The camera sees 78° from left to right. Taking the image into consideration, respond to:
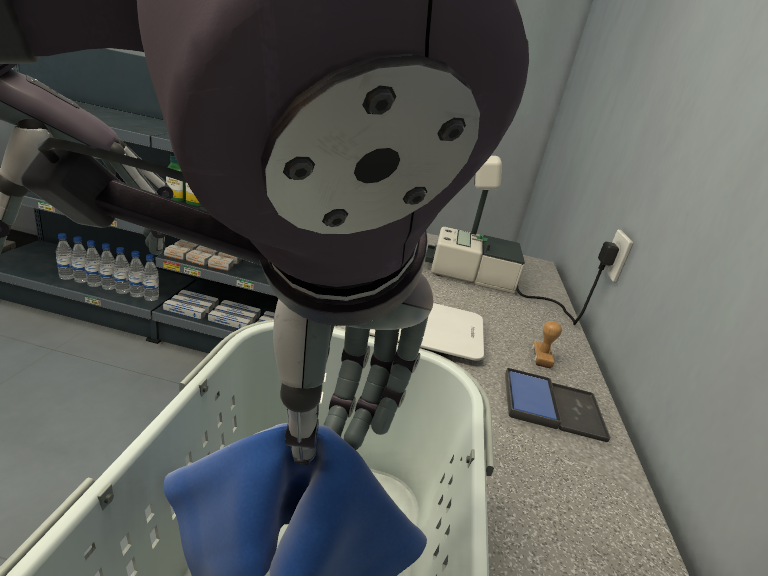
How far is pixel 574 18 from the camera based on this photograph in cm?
177.6

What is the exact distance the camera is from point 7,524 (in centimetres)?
131.8

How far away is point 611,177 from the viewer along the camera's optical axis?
107.6cm

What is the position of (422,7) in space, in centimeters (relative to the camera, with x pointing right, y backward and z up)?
(0.6, -7.5, 4.5)

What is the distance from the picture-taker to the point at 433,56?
3.27 inches

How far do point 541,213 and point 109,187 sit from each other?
1.746 meters

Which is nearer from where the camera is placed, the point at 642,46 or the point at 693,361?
the point at 693,361

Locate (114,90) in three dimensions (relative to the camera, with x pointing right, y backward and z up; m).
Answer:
(-1.219, -2.124, 0.893)

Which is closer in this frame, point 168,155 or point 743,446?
point 743,446

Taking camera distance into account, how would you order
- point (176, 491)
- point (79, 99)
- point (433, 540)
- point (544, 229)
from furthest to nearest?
point (79, 99), point (544, 229), point (433, 540), point (176, 491)

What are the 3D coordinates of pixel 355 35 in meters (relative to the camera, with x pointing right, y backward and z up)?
(-0.005, -0.075, 0.040)

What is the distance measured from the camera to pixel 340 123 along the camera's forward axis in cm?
8.3

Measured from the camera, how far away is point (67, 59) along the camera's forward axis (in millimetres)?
2106

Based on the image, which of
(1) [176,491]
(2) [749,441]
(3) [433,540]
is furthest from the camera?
(2) [749,441]

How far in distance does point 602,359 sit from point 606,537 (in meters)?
0.422

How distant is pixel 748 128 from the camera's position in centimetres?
60.2

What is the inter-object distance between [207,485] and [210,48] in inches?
11.75

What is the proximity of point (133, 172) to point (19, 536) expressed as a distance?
1402mm

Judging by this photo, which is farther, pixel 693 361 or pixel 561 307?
pixel 561 307

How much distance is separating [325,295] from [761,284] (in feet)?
1.817

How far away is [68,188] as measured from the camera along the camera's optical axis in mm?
151

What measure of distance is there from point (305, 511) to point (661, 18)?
1194 millimetres

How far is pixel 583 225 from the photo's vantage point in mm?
1200
